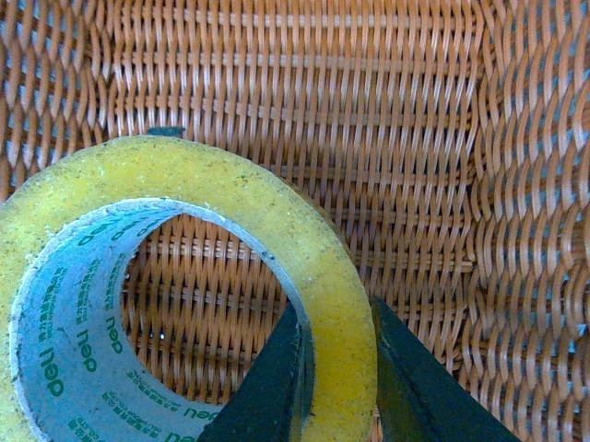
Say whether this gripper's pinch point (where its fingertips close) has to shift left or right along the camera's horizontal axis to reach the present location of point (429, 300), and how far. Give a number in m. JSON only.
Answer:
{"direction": "right", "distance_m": 0.051}

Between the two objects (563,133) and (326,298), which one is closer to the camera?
(326,298)

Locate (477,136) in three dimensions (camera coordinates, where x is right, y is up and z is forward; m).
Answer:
(0.081, 0.039, 0.161)

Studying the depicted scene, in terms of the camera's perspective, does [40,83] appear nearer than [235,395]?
No

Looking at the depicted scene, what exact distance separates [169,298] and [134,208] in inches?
3.25

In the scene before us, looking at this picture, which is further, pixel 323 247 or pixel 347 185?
pixel 347 185

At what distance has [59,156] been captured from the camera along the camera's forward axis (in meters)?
0.151

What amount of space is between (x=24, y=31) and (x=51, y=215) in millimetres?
102

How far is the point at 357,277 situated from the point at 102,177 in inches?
2.52

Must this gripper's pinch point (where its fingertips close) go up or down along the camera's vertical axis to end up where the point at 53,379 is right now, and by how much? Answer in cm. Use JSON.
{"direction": "down", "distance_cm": 1.9}

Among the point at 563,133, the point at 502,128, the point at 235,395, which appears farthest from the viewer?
the point at 502,128

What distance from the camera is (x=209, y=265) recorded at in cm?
16.2

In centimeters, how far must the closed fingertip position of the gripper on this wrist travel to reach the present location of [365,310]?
1.7

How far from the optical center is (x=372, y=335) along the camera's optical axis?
83 mm

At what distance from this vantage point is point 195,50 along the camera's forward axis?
0.165 m

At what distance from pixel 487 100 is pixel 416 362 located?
0.440ft

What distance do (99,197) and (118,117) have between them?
95 millimetres

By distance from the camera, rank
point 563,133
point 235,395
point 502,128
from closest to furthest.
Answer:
point 235,395 < point 563,133 < point 502,128

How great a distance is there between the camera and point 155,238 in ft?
0.533

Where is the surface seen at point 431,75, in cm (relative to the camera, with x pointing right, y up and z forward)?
(6.0, 6.7, 16.2)

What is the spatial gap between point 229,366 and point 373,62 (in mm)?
150

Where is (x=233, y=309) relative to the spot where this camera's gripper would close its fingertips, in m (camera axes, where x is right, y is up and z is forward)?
(-0.035, -0.014, 0.060)

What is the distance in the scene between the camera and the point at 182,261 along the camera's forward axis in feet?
0.539

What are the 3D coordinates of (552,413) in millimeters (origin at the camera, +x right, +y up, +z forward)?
(89, -65, 125)

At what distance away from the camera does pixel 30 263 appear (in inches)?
3.45

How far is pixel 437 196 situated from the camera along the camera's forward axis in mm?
161

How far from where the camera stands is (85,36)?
0.521 feet
